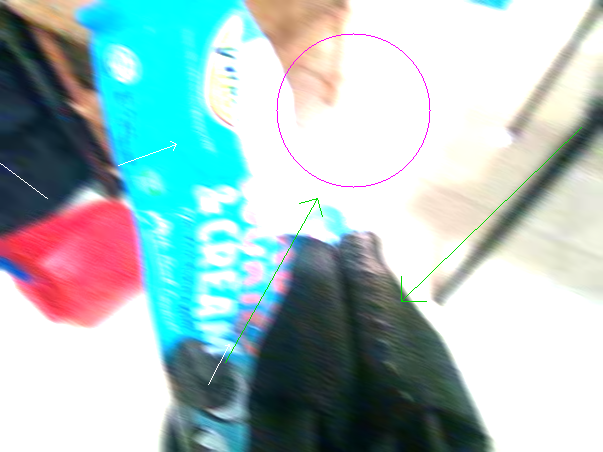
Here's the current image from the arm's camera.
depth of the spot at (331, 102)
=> around 99.0 centimetres
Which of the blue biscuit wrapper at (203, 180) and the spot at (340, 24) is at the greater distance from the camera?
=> the spot at (340, 24)
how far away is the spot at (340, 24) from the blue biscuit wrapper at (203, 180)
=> around 87.1 centimetres
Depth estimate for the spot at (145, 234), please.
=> around 11.0 centimetres
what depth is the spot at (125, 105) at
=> around 9.9 centimetres
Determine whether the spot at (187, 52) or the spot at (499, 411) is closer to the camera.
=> the spot at (187, 52)
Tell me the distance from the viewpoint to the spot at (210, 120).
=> around 9.8 centimetres
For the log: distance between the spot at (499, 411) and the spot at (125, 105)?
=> around 72.5 centimetres
